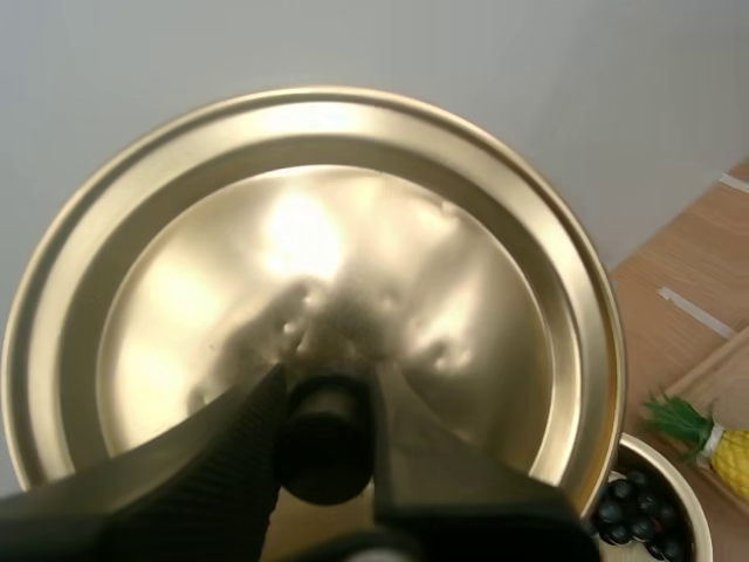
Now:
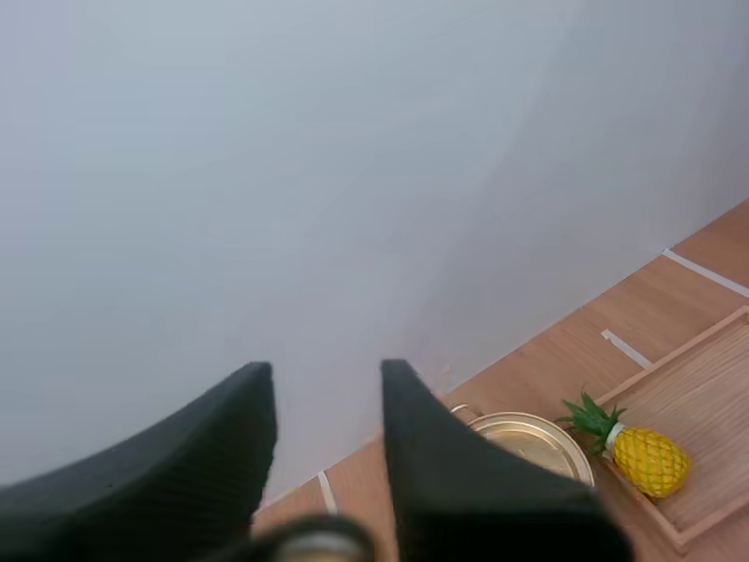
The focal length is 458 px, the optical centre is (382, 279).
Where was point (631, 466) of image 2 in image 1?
[743, 484]
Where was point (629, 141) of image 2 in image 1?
[702, 46]
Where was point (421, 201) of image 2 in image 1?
hidden
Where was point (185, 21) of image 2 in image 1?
out of view
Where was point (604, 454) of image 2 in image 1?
[699, 462]
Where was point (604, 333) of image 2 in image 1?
[663, 292]
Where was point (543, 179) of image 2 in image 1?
[595, 120]
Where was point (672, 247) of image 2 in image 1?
[730, 171]
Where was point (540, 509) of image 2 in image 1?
on the gripper
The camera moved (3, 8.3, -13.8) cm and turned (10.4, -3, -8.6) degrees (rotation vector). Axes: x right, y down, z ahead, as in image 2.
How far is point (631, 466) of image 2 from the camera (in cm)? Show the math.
In image 1: (743, 484)
Lens distortion: small
Without the rotation = (743, 484) rotated by (-10.4, 3, 8.6) degrees = (784, 673)
Shift in y = 673 - 466 = 207 px
Pixels from centre = 673 - 279 = 394 px
Depth = (focal length * move down - pixels from centre * move ahead) / shift = (458 * 8.3 - 394 * (-13.8)) / 207 = (3801.4 - (-5437.2)) / 207 = 9238.6 / 207 = 44.6 cm
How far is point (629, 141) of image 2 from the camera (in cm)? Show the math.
In image 1: (702, 46)
Lens distortion: small
Without the rotation = (702, 46) rotated by (-10.4, 3, 8.6) degrees = (742, 185)
Shift in x = 742 - 629 = 113 px
Pixels from centre = 742 - 382 = 360 px
Depth = (focal length * move right - pixels from centre * move ahead) / shift = (458 * 3 - 360 * (-13.8)) / 113 = (1374 - (-4968)) / 113 = 6342 / 113 = 56.1 cm
